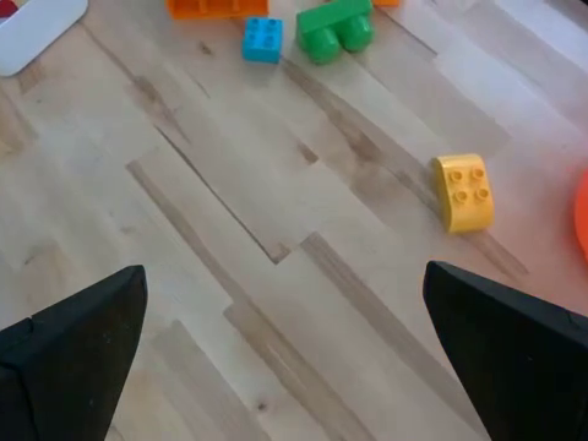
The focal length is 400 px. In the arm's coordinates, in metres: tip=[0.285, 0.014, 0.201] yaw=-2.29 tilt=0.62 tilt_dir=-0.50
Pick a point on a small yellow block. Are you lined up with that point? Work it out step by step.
Small yellow block: pixel (459, 169)
Spot straight below the gripper: (312, 305)
Error right in the picture ~ 0.116 m
Error up in the picture ~ 0.101 m
Picture right, in the arm's axes = (cos(yaw), sin(yaw)) = (cos(-2.29), sin(-2.29)) = (-0.659, -0.752)
Picture up, in the arm's axes = (-sin(yaw), cos(yaw)) = (0.752, -0.659)
Move = error right * picture right + error up * picture up = 0.116 * (-0.659, -0.752) + 0.101 * (0.752, -0.659) = (0.000, -0.154) m
Target = tip + move = (0.285, 0.014) + (0.000, -0.154) = (0.285, -0.140) m
Distance to move = sqrt(0.000**2 + (-0.154)**2) = 0.154 m
Lined up (within 0.02 m)? 0.154 >= 0.02, so no
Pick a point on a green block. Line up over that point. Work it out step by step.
Green block: pixel (335, 25)
Spot straight below the gripper: (312, 305)
Error right in the picture ~ 0.026 m
Error up in the picture ~ 0.233 m
Picture right, in the arm's axes = (cos(yaw), sin(yaw)) = (cos(-2.29), sin(-2.29)) = (-0.659, -0.752)
Picture up, in the arm's axes = (-sin(yaw), cos(yaw)) = (0.752, -0.659)
Move = error right * picture right + error up * picture up = 0.026 * (-0.659, -0.752) + 0.233 * (0.752, -0.659) = (0.158, -0.173) m
Target = tip + move = (0.285, 0.014) + (0.158, -0.173) = (0.443, -0.159) m
Distance to move = sqrt(0.158**2 + (-0.173)**2) = 0.234 m
Lined up before the move (within 0.02 m)? 0.234 >= 0.02, so no
